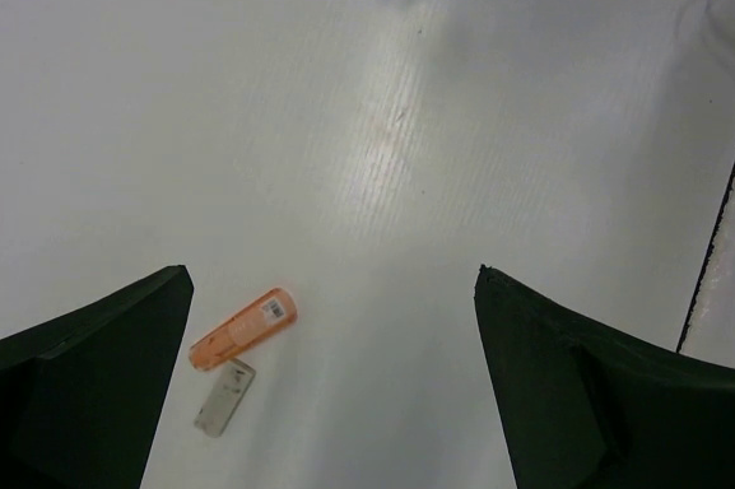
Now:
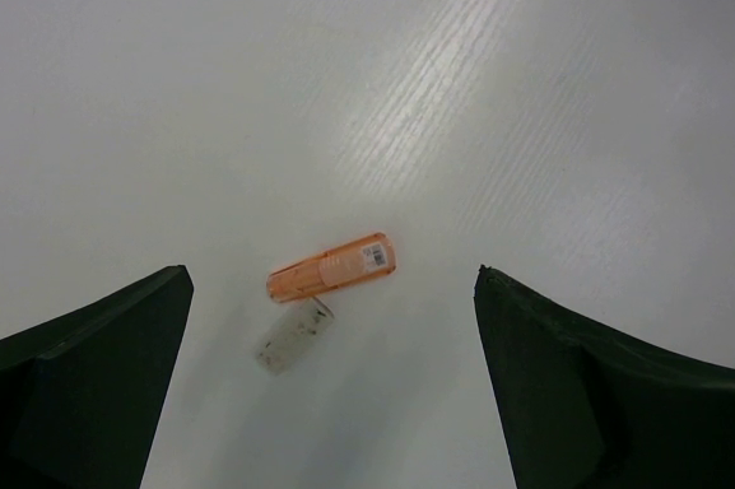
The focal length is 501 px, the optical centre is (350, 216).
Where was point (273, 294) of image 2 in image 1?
[196, 365]
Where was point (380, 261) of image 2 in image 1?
[279, 314]
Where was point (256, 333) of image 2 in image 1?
[191, 403]
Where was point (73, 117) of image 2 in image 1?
[0, 251]
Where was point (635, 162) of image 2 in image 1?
[484, 171]
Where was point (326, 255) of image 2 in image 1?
[233, 319]
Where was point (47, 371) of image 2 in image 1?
on the gripper
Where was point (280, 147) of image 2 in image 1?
[176, 233]
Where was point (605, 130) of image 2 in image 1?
[451, 150]
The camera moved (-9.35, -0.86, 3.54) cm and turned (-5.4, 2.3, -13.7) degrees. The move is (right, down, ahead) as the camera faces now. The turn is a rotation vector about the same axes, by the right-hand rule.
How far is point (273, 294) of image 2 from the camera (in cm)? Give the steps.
Same point in image 1: (196, 365)
Lens distortion: small
With the camera's turn undone = (196, 365) rotated by (5.4, -2.3, 13.7) degrees = (152, 275)
Shift in x = 152 − 273 = -121 px
Pixels from centre = 152 − 350 = -198 px
Depth = (focal length × move right − pixels from centre × move ahead) / shift = (501 × (-9.35) − (-198) × 3.54) / (-121) = (-4684.35 − (-700.92)) / (-121) = -3983.43 / (-121) = 32.9 cm
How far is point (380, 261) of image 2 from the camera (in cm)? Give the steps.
Same point in image 1: (279, 314)
Lens distortion: small
With the camera's turn undone = (279, 314) rotated by (5.4, -2.3, 13.7) degrees = (244, 245)
Shift in x = 244 − 380 = -136 px
Pixels from centre = 244 − 350 = -106 px
Depth = (focal length × move right − pixels from centre × move ahead) / shift = (501 × (-9.35) − (-106) × 3.54) / (-136) = (-4684.35 − (-375.24)) / (-136) = -4309.11 / (-136) = 31.7 cm
